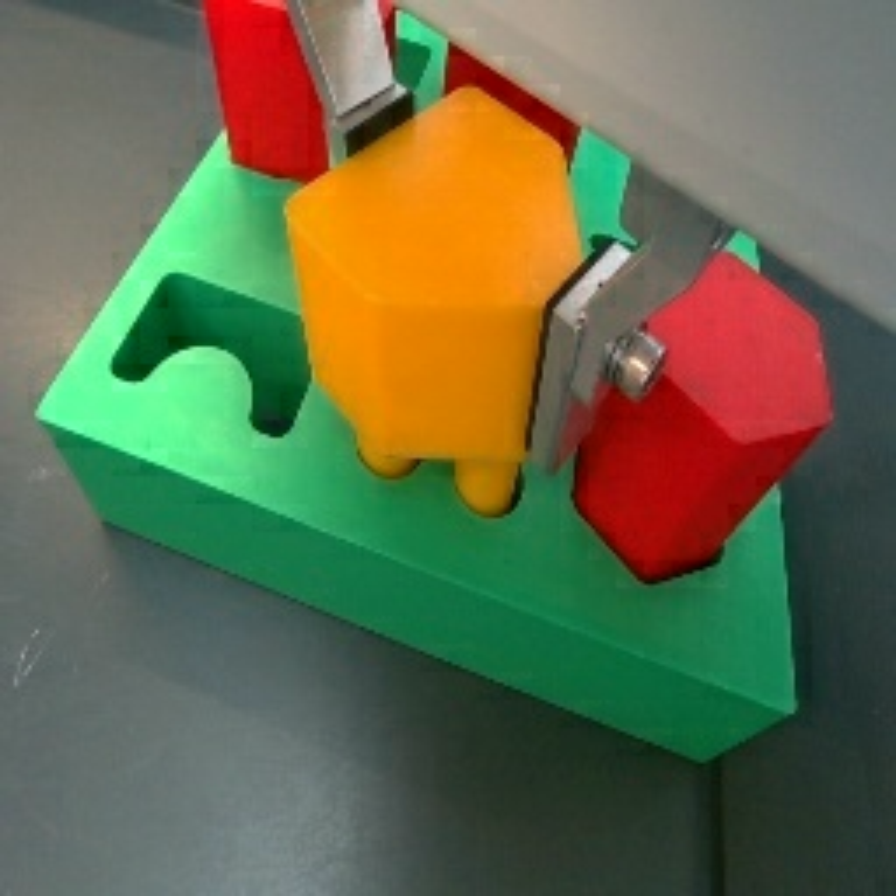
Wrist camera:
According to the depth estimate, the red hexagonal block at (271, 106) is 20cm from the camera.
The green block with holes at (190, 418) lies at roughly 17cm from the camera.
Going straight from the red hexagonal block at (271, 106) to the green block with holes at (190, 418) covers 10cm.
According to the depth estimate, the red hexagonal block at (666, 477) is 14cm from the camera.
